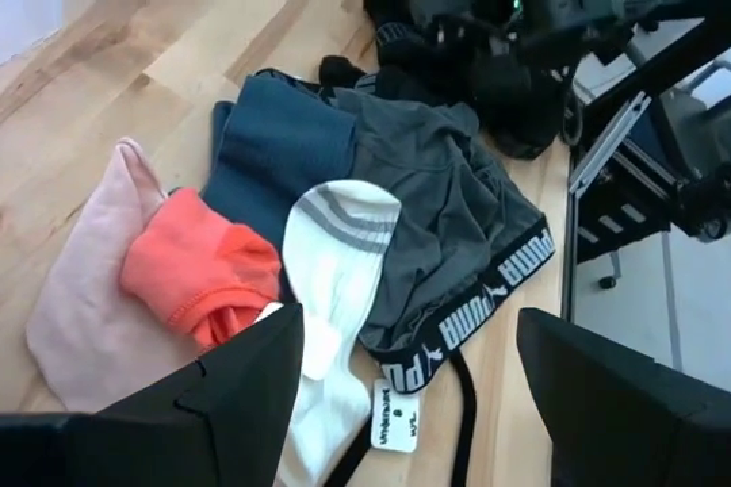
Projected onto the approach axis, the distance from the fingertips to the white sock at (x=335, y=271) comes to eight inches.
